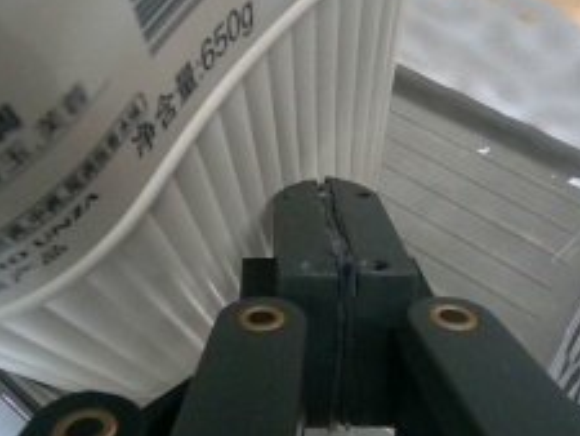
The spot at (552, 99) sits 17.6 cm from the camera.
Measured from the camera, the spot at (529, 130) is 19.0 cm away.
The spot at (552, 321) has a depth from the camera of 16.6 cm.
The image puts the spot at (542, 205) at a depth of 18.0 cm.
